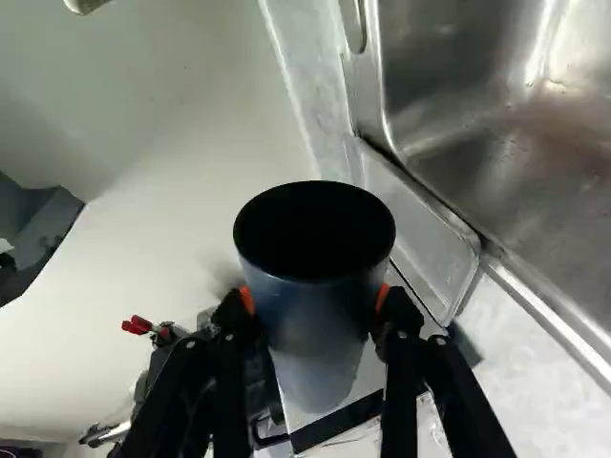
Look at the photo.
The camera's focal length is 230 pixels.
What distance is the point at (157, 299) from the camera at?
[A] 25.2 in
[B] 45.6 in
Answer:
A
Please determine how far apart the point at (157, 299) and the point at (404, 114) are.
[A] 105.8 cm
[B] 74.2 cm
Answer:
B
